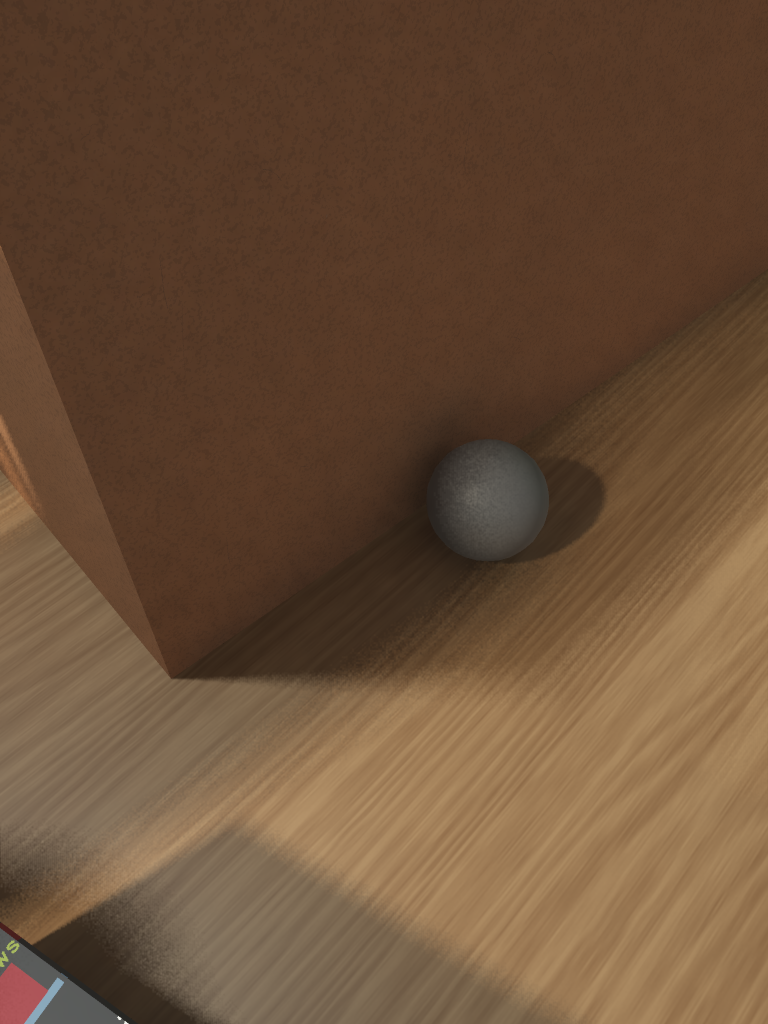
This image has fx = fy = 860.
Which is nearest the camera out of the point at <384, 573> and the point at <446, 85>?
point at <446, 85>
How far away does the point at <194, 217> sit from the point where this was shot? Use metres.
0.173
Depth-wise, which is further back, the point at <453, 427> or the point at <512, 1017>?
point at <453, 427>
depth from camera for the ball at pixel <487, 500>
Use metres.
0.260
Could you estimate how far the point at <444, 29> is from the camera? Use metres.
0.189
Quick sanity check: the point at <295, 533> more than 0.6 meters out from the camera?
nope
